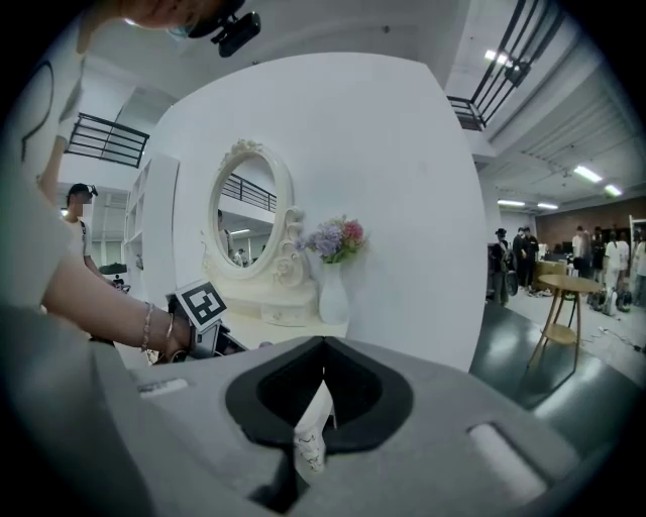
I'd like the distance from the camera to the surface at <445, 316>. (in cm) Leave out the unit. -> 47.0
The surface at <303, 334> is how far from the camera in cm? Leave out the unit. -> 43.0
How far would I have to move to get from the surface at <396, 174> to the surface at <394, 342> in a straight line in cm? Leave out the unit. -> 65.1
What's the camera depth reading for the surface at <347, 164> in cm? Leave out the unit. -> 53.6
